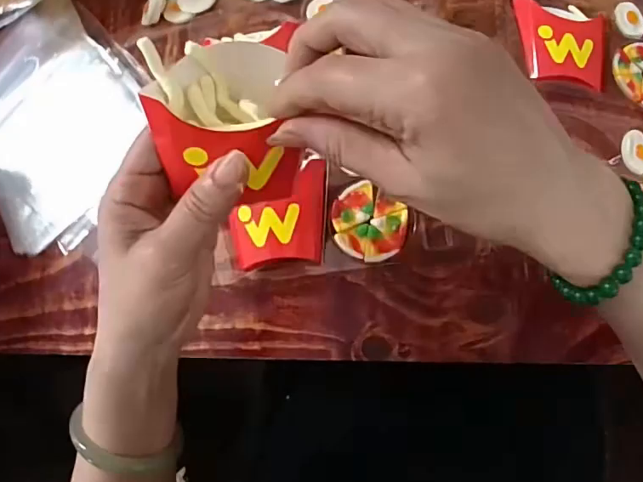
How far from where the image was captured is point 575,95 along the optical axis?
1.183 feet

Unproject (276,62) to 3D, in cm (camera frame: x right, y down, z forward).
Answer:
(-2.0, -8.1, 22.4)

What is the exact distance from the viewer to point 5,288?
0.438 m

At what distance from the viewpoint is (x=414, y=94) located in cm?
16.3

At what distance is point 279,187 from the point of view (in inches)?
10.24

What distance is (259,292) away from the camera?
0.388m

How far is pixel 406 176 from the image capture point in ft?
0.637

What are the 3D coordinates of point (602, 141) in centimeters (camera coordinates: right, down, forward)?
(21.5, -8.7, 36.0)

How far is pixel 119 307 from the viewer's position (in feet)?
0.769

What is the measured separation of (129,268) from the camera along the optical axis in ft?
0.750

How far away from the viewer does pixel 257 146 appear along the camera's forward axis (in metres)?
0.231
